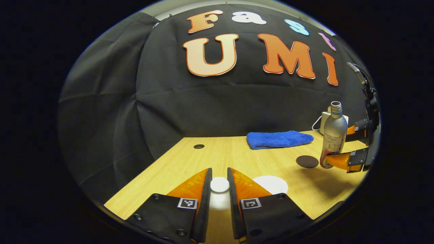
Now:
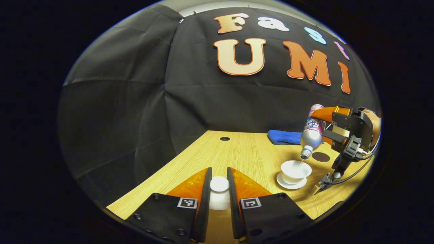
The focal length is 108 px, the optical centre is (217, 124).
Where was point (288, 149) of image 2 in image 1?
[267, 154]
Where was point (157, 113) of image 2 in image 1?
[130, 124]
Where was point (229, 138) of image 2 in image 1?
[203, 145]
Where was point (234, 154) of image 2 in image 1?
[205, 164]
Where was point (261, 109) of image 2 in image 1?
[237, 111]
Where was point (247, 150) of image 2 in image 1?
[220, 159]
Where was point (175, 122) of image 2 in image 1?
[150, 131]
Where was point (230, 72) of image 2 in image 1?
[200, 73]
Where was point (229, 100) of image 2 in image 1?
[200, 104]
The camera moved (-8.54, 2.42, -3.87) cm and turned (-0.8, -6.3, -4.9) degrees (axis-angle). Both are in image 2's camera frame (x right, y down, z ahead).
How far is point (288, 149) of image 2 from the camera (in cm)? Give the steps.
Same point in image 1: (267, 154)
Lens distortion: too large to triangulate
Depth: about 41.2 cm
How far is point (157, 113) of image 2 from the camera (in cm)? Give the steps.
Same point in image 1: (130, 124)
Lens distortion: too large to triangulate
Depth: about 55.3 cm
